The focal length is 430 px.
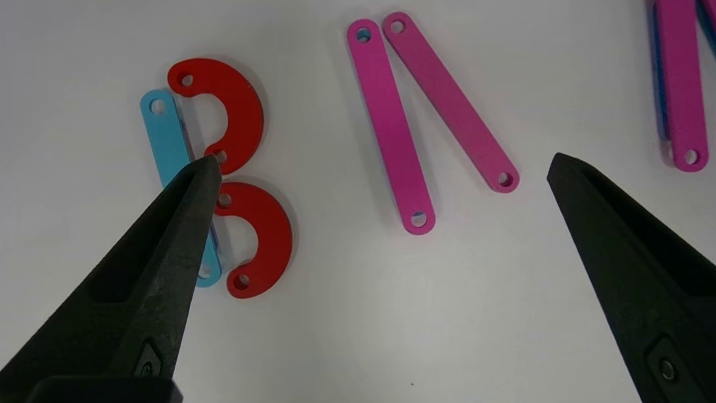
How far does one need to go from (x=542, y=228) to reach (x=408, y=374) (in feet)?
0.408

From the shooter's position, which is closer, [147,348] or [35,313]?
[147,348]

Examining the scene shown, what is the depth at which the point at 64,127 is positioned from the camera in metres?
0.258

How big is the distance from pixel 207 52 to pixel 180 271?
20.2 centimetres

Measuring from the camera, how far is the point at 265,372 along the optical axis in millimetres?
270

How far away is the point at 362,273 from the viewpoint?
266mm

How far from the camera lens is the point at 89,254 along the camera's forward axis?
0.264m

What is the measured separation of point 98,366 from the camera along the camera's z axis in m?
0.064

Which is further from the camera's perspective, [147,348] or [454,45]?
[454,45]

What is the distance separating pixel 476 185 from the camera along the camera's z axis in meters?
0.263

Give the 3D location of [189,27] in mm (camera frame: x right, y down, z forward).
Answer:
(-104, -107, 255)

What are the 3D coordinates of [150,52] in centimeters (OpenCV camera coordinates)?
(-12.8, -9.2, 25.5)

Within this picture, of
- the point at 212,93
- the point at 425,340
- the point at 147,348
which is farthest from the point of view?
the point at 425,340

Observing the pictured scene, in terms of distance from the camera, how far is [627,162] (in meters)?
0.264

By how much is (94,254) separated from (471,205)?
0.783ft

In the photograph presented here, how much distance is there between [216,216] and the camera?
0.262 m

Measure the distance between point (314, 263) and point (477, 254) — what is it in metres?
0.102

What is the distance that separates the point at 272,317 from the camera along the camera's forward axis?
26.8 centimetres

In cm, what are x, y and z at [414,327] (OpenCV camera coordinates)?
(3.6, 7.9, 26.9)

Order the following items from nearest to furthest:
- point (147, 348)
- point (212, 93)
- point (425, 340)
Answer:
point (147, 348), point (212, 93), point (425, 340)

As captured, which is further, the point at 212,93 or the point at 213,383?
the point at 213,383

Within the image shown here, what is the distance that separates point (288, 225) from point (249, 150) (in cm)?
5.1
